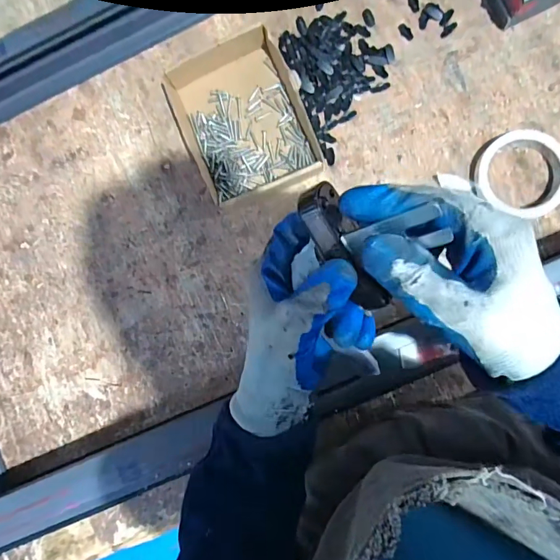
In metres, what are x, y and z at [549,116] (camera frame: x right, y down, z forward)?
(0.303, -0.184, 0.480)

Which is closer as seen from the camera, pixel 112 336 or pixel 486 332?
pixel 486 332

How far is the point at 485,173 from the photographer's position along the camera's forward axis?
0.473 metres

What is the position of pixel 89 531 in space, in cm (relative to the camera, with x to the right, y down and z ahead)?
(-23.6, 31.3, 53.2)

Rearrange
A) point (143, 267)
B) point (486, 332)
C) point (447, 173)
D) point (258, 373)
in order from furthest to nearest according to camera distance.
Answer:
point (143, 267), point (447, 173), point (258, 373), point (486, 332)

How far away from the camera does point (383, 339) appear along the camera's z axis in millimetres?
434

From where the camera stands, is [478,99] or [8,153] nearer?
[478,99]

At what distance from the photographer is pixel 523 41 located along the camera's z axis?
48.5 centimetres

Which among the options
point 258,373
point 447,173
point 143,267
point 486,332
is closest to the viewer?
point 486,332

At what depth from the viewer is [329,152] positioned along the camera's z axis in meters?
0.506

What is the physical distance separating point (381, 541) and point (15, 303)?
54.4cm

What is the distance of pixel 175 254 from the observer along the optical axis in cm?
52.6

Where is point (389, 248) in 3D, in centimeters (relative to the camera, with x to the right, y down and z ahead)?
(5.6, -1.6, 22.1)

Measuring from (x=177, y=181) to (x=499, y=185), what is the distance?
0.378 m

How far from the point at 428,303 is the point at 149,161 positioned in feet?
1.381

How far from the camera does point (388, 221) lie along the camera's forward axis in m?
0.228

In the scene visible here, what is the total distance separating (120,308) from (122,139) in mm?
210

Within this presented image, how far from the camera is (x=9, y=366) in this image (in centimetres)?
54.6

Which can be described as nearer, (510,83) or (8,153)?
(510,83)

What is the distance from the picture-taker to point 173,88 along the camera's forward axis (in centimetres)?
51.7

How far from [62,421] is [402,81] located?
1.923ft

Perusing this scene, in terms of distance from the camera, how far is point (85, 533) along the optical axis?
1.743 feet

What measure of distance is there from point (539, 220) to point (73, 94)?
581 millimetres
